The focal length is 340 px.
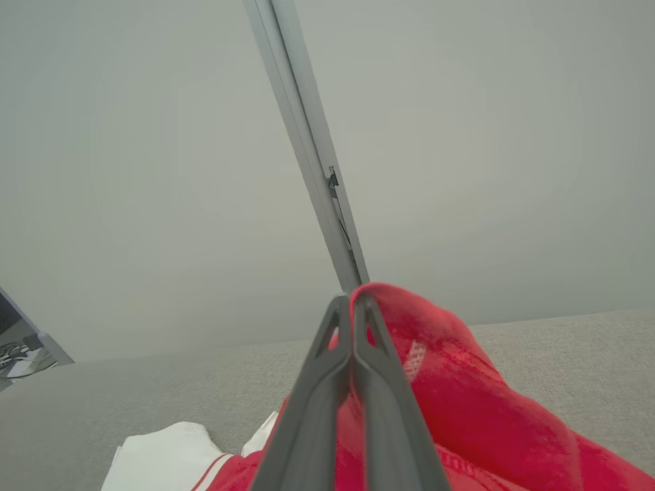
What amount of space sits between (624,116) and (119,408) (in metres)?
0.78

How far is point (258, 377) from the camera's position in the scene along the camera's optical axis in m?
0.38

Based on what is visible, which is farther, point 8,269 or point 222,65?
point 8,269

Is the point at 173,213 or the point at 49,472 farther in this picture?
the point at 173,213

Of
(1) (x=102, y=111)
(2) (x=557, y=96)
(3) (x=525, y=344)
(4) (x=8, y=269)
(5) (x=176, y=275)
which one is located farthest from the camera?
(4) (x=8, y=269)

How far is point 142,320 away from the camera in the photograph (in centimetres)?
91.7

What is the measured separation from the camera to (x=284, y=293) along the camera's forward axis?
30.17 inches

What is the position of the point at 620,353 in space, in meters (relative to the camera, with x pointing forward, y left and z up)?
(0.272, -0.260, -0.095)

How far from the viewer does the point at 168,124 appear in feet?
2.09

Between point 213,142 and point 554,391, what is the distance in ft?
2.04

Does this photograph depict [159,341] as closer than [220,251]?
No

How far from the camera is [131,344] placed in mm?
982

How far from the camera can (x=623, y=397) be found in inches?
9.20

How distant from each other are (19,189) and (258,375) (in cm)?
78.8

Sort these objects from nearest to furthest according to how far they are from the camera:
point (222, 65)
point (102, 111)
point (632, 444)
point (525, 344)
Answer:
point (632, 444) < point (525, 344) < point (222, 65) < point (102, 111)

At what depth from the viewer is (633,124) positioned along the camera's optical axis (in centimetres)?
46.1

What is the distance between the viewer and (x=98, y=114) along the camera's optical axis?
0.66 metres

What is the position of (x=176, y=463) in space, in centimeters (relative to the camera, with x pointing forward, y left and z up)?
(28.8, 13.5, -19.4)

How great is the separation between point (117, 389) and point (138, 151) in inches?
17.53

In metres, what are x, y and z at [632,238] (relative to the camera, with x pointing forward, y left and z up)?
(0.530, -0.513, 0.014)

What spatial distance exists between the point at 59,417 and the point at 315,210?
48.7 cm

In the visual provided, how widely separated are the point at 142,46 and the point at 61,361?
1.00 meters

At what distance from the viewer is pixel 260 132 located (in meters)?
0.60
